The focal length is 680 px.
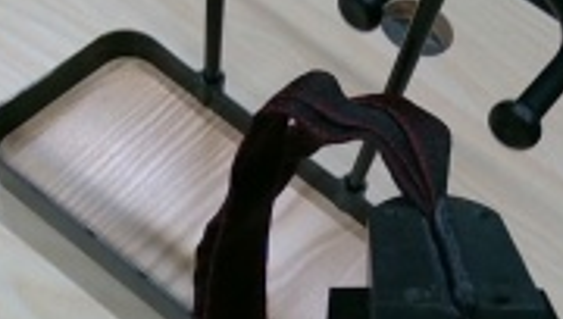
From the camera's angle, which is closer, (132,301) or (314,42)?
(132,301)

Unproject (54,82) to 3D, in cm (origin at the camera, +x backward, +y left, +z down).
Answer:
(-34.5, 10.7, -3.6)

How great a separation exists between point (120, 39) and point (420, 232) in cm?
29.4

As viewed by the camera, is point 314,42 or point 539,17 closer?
point 314,42

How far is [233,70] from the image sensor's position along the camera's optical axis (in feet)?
1.298

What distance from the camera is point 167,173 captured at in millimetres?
342

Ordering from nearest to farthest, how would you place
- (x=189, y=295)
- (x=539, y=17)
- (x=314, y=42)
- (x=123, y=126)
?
(x=189, y=295), (x=123, y=126), (x=314, y=42), (x=539, y=17)

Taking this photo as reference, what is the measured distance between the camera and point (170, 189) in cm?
33.8

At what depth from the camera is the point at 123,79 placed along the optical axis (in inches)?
14.43

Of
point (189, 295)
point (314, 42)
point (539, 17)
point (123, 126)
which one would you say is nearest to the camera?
point (189, 295)

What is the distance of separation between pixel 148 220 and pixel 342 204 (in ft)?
0.306

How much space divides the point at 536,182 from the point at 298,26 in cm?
17.1

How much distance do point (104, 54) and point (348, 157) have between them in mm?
137

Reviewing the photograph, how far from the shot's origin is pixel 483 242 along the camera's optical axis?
0.090m

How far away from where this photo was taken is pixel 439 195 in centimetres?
10.8

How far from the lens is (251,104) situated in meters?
0.384

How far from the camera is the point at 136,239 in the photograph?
32.2 centimetres

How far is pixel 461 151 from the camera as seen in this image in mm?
388

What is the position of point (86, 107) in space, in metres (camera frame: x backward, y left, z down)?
(-0.354, 0.095, -0.025)

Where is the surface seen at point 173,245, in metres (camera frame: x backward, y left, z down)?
(-0.322, 0.049, 0.040)

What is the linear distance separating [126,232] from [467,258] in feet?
0.837

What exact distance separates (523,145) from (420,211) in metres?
0.061
